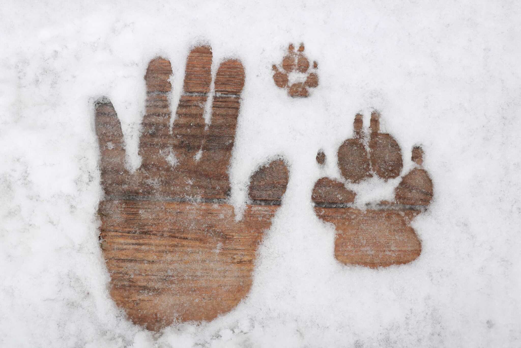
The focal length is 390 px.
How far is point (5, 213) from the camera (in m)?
0.256
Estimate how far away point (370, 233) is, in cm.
26.3
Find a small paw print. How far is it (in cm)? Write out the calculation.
Pixel: (382, 217)
Edges: (371, 114), (376, 267)
Size in pixels = sqrt((376 - 371)^2 + (267 - 114)^2) = 153 px
Physical size: about 10.3 cm
Depth = focal length * physical size / size in pixels = 390 * 10.3 / 153 = 26.3 cm
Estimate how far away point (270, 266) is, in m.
0.263
